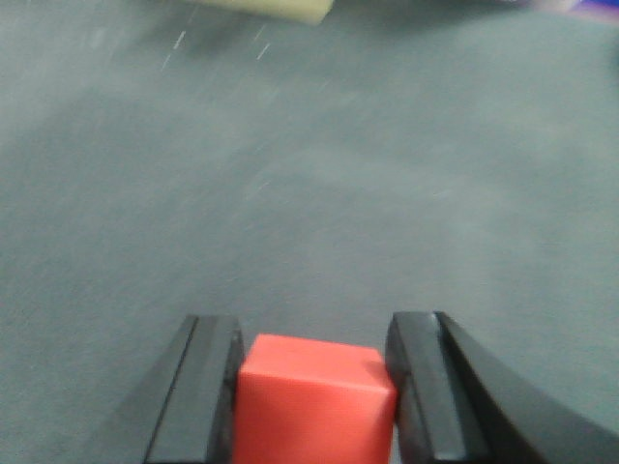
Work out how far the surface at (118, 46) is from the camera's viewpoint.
About 66.0 cm.

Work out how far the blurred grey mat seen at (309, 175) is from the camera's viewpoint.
About 52.9 cm.

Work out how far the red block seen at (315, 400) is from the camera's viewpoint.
About 10.4 cm.

